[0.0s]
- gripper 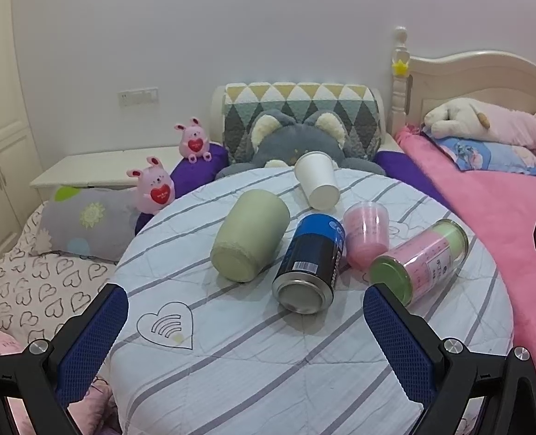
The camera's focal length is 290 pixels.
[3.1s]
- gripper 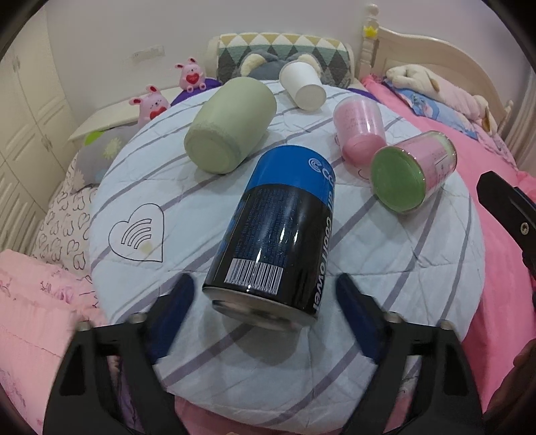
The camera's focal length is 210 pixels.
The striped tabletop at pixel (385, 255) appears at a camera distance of 15.0 cm.
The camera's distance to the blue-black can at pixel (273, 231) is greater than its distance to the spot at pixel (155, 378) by 5.5 cm.
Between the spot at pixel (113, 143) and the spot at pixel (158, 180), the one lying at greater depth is the spot at pixel (113, 143).
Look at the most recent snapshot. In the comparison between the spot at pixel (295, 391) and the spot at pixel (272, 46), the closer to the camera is the spot at pixel (295, 391).
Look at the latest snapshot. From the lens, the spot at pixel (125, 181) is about 19.9 cm away.
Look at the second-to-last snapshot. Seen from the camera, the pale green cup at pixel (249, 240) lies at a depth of 31.2 cm.
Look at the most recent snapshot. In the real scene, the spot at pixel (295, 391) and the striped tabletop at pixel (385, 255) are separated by 12.7 cm, point to point.
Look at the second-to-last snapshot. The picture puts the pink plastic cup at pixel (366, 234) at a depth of 32.3 cm.
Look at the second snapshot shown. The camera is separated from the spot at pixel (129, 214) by 17.2 cm.
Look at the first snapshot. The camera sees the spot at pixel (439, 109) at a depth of 107.5 cm.
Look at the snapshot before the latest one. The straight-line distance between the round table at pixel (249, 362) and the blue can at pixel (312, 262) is 11.2 cm.
